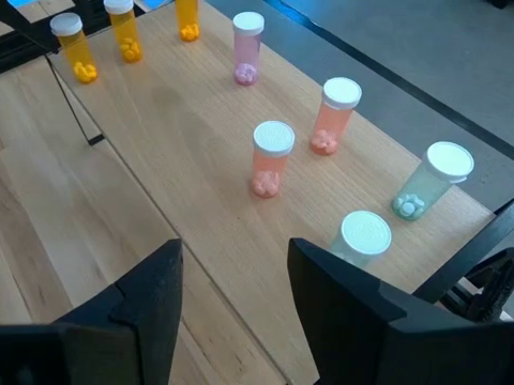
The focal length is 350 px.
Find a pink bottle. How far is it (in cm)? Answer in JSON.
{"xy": [341, 89], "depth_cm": 24.3}
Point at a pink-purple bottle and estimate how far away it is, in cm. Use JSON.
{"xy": [247, 21], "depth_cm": 29.0}
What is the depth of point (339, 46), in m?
1.855
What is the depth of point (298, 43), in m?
1.886
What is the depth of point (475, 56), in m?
1.773
